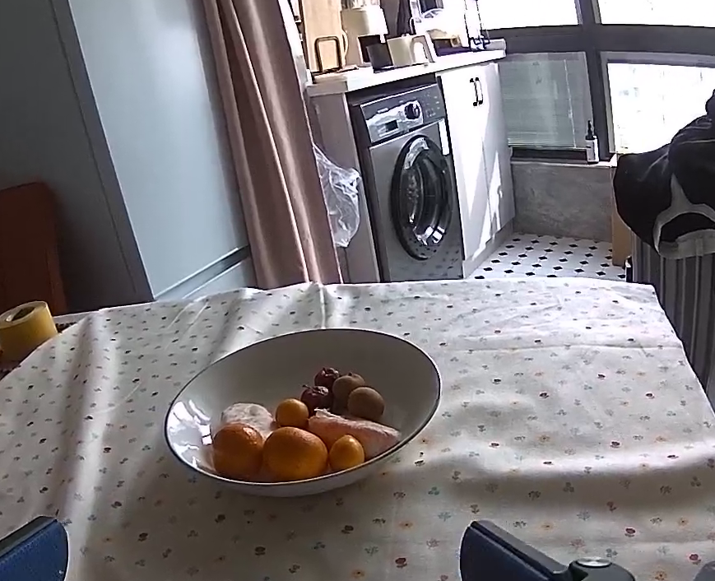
What depth would a depth sensor at the camera report for the fruit bowl at (x=396, y=360)? -> Around 0.48 metres.
What depth would a depth sensor at the camera report for the tablecloth at (x=532, y=410)? -> Around 0.45 metres.
What depth would a depth sensor at the camera report for pixel (x=600, y=25)? -> Around 2.47 metres.
